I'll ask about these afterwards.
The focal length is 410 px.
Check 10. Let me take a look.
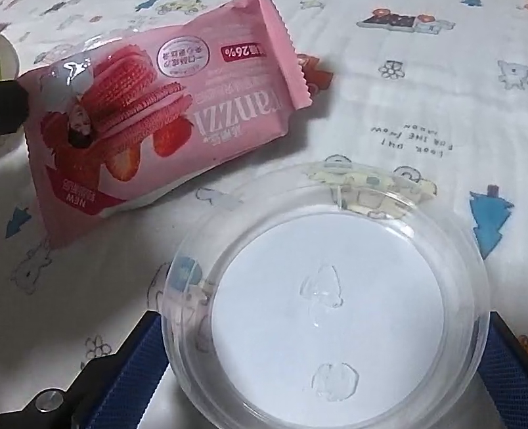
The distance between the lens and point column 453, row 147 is 15 cm.
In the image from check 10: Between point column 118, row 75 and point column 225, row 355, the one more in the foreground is point column 225, row 355.
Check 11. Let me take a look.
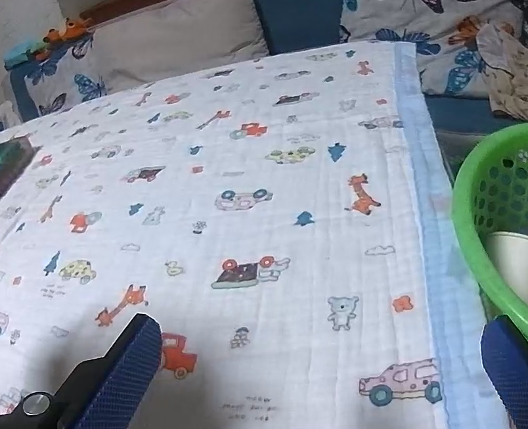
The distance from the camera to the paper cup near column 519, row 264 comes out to 29 cm.
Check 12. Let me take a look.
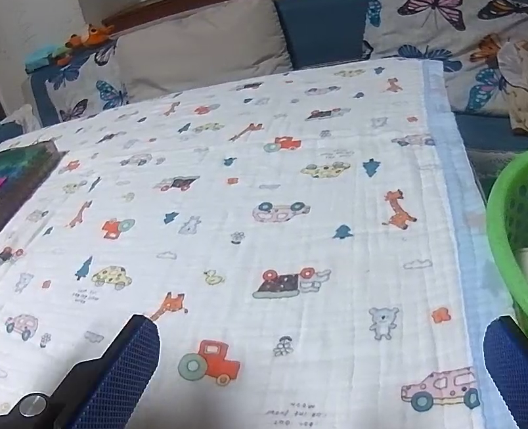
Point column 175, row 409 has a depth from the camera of 24 cm.
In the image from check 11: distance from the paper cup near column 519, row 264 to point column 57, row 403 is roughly 34 cm
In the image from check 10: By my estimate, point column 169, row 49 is 14 cm from the camera.
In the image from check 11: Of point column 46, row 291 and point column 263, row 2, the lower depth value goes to point column 46, row 291.
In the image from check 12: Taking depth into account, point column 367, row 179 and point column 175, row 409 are 27 cm apart.
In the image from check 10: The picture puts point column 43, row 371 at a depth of 13 cm.
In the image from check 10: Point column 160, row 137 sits 15 cm from the camera.
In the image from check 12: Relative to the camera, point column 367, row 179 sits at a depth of 38 cm.
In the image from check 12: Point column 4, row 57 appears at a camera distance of 171 cm.
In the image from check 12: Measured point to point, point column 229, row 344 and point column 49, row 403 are 20 cm apart.
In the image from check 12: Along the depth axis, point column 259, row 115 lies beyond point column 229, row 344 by 28 cm.
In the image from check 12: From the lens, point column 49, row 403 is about 7 cm away.
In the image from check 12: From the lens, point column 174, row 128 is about 61 cm away.
